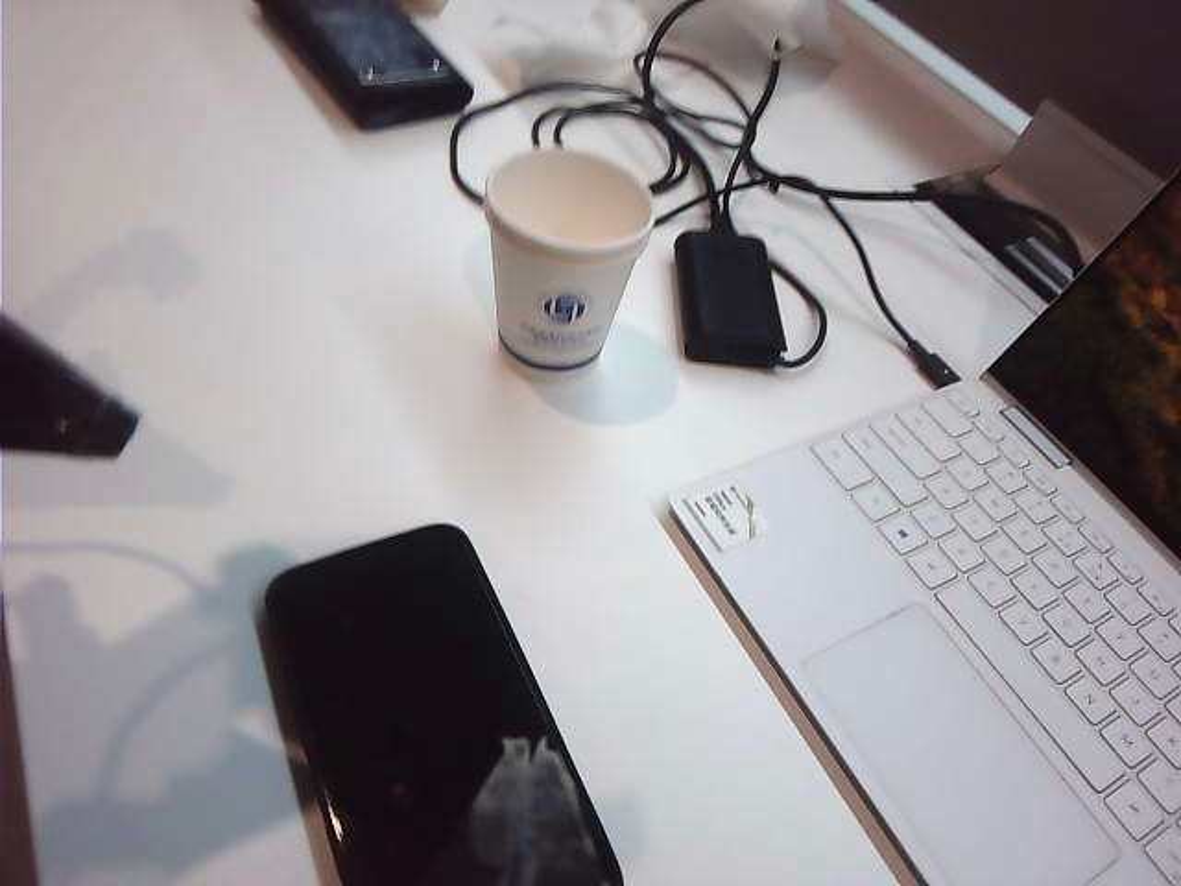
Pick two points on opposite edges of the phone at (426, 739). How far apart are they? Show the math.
True size ≈ 8.7 cm
Edge pixels: (300, 797), (540, 688)
Size in the image = √((540 − 300)² + (797 − 688)²) = 264 px
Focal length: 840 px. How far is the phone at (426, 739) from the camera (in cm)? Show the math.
Depth = focal length × true size / size in the image = 840 × 8.7 / 264 = 27.7 cm
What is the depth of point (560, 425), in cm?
40.4
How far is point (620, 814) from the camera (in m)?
0.295
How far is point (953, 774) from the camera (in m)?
0.317
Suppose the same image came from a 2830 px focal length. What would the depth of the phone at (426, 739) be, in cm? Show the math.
Depth = focal length × true size / size in the image = 2830 × 8.7 / 264 = 93.3 cm
